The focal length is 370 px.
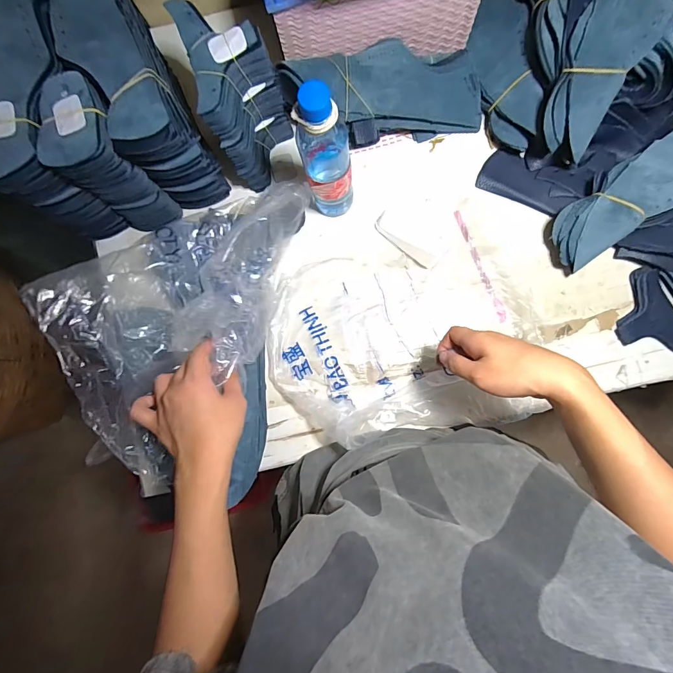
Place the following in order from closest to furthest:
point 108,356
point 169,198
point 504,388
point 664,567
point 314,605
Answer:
point 664,567, point 314,605, point 504,388, point 108,356, point 169,198

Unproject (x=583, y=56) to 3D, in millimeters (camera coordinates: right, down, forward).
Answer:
(299, -337, 436)

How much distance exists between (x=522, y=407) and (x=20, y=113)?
2.362 ft

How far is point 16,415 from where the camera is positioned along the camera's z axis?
1.10 metres

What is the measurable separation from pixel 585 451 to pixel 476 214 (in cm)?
35.8

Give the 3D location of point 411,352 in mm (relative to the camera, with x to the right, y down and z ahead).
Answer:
(112, 24, 538)

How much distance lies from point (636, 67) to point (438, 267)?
340 mm

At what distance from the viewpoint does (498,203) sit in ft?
1.83

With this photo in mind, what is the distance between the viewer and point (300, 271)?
558 millimetres

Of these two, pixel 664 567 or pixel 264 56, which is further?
pixel 264 56

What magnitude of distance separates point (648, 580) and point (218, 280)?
463mm

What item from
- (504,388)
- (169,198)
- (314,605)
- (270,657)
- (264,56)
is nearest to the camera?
(270,657)

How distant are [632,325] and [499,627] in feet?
1.60

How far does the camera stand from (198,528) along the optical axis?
0.35 meters

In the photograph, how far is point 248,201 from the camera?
1.730ft

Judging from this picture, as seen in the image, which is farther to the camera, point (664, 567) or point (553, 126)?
point (553, 126)

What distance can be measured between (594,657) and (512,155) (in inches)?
23.31

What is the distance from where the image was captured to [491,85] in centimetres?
52.3

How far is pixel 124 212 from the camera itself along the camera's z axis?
55.2cm

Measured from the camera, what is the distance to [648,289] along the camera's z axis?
50.0 centimetres

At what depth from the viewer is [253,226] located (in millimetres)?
483

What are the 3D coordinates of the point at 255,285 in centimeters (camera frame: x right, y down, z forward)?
(-10.0, -6.4, 47.4)

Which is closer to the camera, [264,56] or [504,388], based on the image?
[504,388]
